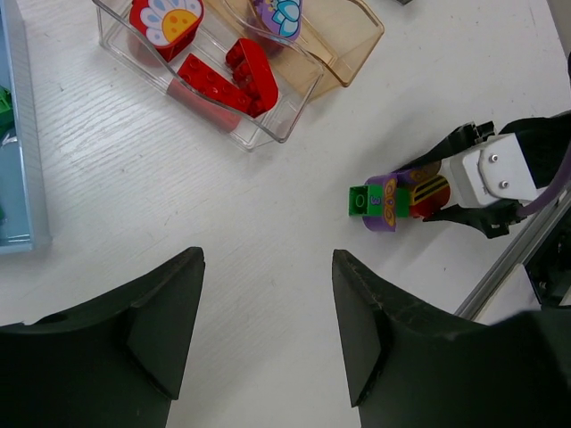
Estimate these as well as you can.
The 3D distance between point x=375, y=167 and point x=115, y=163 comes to 10.6 inches.
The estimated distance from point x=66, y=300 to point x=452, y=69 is 20.1 inches.
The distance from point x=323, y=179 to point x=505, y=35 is 15.7 inches.
